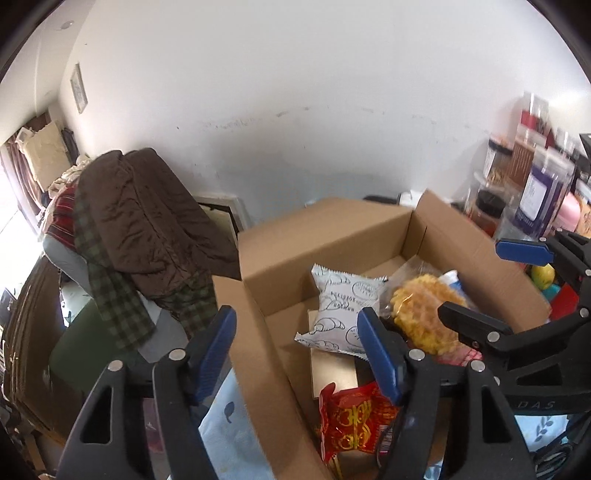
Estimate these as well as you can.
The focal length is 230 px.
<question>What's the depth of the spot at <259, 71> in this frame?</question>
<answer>roughly 16.1 in</answer>
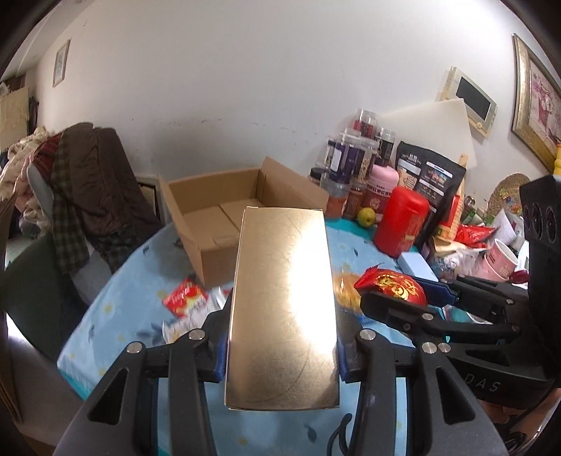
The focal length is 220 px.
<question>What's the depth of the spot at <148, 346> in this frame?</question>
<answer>roughly 8.5 in</answer>
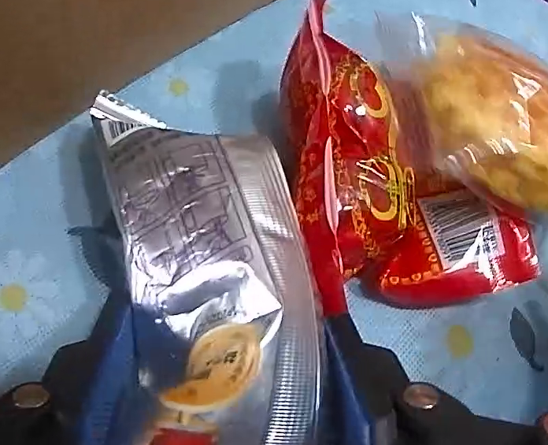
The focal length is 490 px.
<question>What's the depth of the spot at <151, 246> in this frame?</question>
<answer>roughly 4.1 in</answer>
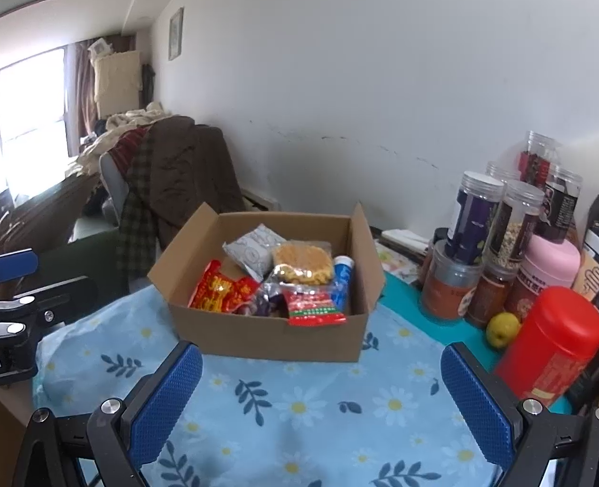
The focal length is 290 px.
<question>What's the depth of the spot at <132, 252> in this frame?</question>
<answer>roughly 30.8 in</answer>
